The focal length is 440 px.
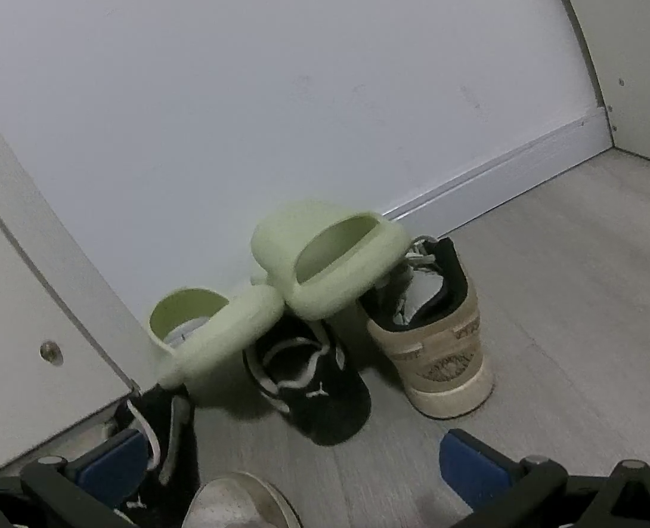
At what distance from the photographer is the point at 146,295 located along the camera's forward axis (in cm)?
54.9

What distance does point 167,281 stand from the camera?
0.548 m

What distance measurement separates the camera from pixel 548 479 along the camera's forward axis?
75 millimetres

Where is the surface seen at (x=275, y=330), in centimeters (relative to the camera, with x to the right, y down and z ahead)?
(-4.5, 5.9, 39.6)

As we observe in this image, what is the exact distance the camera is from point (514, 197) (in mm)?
576

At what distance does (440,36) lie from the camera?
0.490 m

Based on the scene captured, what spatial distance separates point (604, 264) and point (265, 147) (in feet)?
1.287

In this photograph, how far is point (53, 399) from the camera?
1.883ft

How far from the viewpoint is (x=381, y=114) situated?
51.7cm

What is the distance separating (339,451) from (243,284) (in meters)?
0.278

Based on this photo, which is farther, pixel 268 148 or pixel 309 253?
pixel 268 148

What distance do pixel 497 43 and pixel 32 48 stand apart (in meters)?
0.572

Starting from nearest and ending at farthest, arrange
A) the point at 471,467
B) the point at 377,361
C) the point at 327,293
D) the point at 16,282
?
the point at 471,467 → the point at 327,293 → the point at 377,361 → the point at 16,282

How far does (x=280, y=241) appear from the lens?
35.6 centimetres

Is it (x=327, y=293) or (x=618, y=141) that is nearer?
(x=327, y=293)

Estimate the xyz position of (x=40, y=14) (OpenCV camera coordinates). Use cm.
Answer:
(-32.7, -31.5, 39.2)

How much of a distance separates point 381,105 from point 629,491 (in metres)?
0.504

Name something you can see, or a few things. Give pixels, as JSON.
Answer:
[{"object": "green slides", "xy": [324, 265]}]
